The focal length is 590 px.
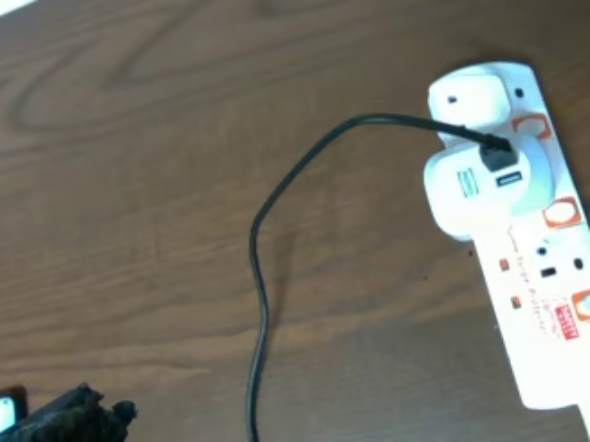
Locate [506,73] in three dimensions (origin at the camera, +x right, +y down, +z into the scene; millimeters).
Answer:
(131, -92, 348)

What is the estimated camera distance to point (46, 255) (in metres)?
0.495

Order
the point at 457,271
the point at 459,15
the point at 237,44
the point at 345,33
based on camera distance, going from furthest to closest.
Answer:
1. the point at 237,44
2. the point at 345,33
3. the point at 459,15
4. the point at 457,271

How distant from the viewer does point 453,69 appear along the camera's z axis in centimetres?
38.8

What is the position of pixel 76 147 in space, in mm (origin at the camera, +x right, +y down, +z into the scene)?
(-175, -61, 505)

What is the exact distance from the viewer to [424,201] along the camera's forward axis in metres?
0.379

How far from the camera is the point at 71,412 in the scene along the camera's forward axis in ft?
0.303

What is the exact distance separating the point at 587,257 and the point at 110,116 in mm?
378

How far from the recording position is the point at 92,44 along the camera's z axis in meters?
0.521

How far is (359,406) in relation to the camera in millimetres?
372

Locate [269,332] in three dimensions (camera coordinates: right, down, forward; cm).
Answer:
(-1.5, 7.6, 40.6)

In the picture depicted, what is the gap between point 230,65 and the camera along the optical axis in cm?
46.1

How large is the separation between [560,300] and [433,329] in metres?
0.082

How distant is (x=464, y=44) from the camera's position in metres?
0.389

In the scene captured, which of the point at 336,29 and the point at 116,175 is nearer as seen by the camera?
the point at 336,29

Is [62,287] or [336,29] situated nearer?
[336,29]

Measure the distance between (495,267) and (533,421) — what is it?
9.3cm

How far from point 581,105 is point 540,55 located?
0.045 m

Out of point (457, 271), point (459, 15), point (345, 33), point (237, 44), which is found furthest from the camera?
point (237, 44)

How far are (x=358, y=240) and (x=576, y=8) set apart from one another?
21.3 centimetres

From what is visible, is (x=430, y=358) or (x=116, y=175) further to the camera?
(x=116, y=175)

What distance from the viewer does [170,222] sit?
0.454m

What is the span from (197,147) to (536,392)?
0.969 ft
